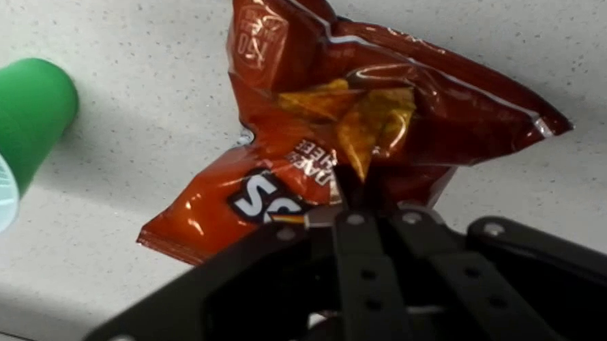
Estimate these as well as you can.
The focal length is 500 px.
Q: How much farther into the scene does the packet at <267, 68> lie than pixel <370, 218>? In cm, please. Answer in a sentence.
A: That's about 3.5 cm.
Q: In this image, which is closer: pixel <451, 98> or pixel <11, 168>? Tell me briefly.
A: Pixel <451, 98>, by the look of it.
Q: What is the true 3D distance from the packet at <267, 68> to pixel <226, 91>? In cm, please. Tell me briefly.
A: Straight line: 20.8 cm.
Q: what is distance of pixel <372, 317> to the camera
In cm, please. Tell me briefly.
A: 8.6 cm.
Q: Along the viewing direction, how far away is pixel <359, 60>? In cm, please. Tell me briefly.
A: About 16.7 cm.
